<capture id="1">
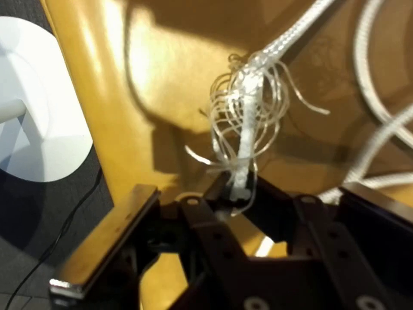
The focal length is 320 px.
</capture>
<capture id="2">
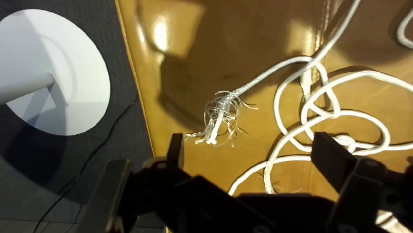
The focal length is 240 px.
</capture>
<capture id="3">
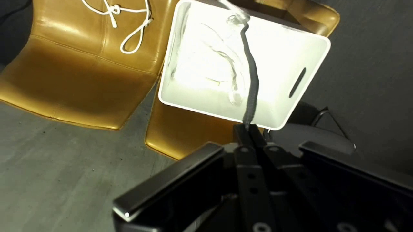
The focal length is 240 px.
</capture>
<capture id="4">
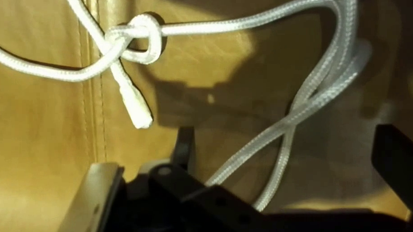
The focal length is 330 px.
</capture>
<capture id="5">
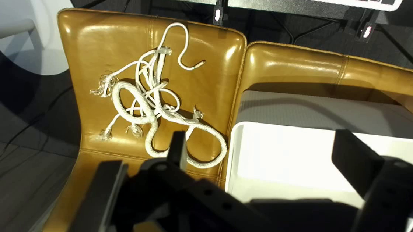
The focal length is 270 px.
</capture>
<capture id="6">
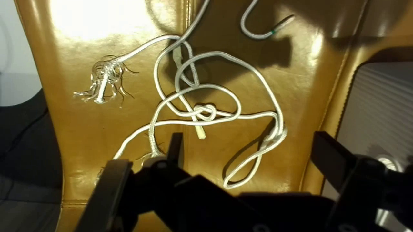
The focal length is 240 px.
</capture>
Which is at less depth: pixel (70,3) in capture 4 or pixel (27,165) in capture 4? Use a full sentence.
For pixel (70,3) in capture 4 versus pixel (27,165) in capture 4, closer to the camera is pixel (70,3) in capture 4.
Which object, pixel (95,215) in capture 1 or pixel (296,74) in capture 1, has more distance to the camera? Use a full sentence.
Given pixel (95,215) in capture 1 and pixel (296,74) in capture 1, the farther one from the lens is pixel (95,215) in capture 1.
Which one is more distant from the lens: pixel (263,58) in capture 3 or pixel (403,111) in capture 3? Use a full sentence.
Between pixel (263,58) in capture 3 and pixel (403,111) in capture 3, the object deeper in the scene is pixel (403,111) in capture 3.
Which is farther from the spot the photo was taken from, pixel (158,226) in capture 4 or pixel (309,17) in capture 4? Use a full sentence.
Of pixel (158,226) in capture 4 and pixel (309,17) in capture 4, the one sitting further away is pixel (309,17) in capture 4.
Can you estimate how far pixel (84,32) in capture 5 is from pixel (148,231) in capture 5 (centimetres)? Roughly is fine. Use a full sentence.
Going straight from pixel (148,231) in capture 5 to pixel (84,32) in capture 5 covers 51 cm.
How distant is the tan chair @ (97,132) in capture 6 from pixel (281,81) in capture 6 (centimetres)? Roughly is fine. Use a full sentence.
The 3D distance between pixel (281,81) in capture 6 and the tan chair @ (97,132) in capture 6 comes to 30 cm.
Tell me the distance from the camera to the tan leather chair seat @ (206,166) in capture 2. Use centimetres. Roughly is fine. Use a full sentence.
As far as I can tell, the tan leather chair seat @ (206,166) in capture 2 is 33 cm from the camera.
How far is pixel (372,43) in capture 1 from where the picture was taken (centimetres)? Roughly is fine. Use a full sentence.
Pixel (372,43) in capture 1 has a depth from the camera of 17 cm.
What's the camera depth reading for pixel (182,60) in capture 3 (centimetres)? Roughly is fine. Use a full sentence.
Pixel (182,60) in capture 3 is at a depth of 75 cm.
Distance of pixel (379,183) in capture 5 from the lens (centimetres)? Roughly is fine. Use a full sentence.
Relative to the camera, pixel (379,183) in capture 5 sits at a depth of 10 cm.
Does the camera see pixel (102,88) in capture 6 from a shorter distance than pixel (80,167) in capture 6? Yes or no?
yes
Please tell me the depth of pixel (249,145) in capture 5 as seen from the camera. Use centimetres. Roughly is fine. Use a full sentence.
Pixel (249,145) in capture 5 sits 69 cm from the camera.
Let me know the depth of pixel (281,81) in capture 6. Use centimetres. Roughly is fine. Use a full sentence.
Looking through the camera, pixel (281,81) in capture 6 is about 34 cm away.
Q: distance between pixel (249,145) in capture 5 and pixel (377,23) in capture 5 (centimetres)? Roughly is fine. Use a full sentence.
The straight-line distance between pixel (249,145) in capture 5 and pixel (377,23) in capture 5 is 38 cm.
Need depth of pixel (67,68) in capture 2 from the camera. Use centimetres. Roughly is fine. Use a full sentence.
Pixel (67,68) in capture 2 sits 107 cm from the camera.
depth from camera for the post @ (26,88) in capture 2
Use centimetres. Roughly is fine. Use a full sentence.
As far as I can tell, the post @ (26,88) in capture 2 is 95 cm from the camera.
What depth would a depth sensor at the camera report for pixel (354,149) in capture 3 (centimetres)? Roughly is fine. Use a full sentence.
The depth of pixel (354,149) in capture 3 is 131 cm.
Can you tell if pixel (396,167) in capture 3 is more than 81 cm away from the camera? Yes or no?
yes
